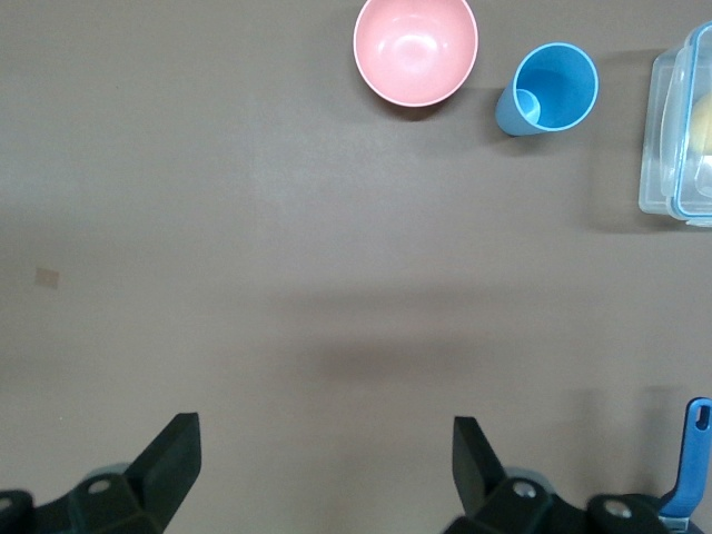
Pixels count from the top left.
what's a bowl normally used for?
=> holding or serving food
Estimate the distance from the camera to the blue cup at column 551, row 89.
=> 48.3 cm.
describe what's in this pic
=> A pink bowl, a blue cup and a clear plastic container with blue trim sit on a grey surface, with black gripper parts and a blue handle at the bottom edge.
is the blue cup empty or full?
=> The blue cup looks empty.
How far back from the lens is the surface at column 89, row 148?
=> 53.7 cm.
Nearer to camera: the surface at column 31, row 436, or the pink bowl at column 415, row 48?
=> The pink bowl at column 415, row 48.
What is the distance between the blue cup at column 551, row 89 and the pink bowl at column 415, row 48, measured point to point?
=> 16.3 cm.
